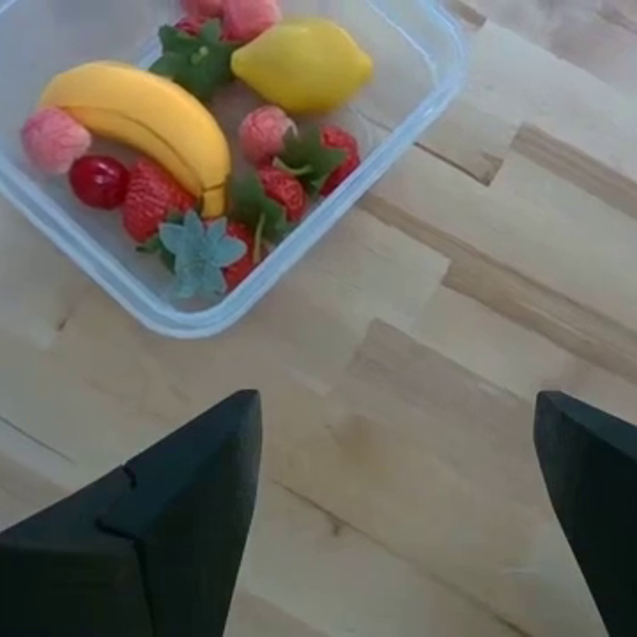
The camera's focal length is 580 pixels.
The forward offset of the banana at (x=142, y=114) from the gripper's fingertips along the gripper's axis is 6.5 inches.
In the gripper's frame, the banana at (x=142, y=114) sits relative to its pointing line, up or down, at 2.0 inches up.
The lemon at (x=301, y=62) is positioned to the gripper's left.
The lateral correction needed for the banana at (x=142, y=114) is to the left.
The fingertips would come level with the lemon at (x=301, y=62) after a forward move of 7.2 inches.
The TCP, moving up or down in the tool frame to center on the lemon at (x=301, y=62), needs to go 2.8 inches up.
